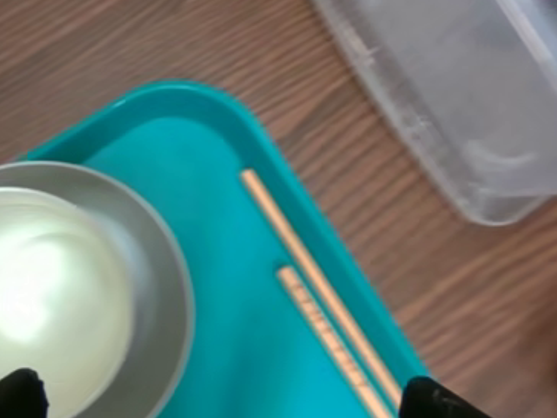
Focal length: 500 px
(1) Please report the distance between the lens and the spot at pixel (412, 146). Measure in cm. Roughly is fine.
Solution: The depth is 28 centimetres.
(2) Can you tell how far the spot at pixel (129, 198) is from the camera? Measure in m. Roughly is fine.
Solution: The spot at pixel (129, 198) sits about 0.20 metres away.
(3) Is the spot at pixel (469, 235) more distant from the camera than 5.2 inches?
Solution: yes
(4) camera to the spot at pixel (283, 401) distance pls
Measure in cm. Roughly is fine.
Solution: Close to 25 centimetres.
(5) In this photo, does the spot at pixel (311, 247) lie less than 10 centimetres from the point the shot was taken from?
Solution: no
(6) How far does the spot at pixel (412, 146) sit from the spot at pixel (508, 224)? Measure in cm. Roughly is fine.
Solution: It's about 7 centimetres.
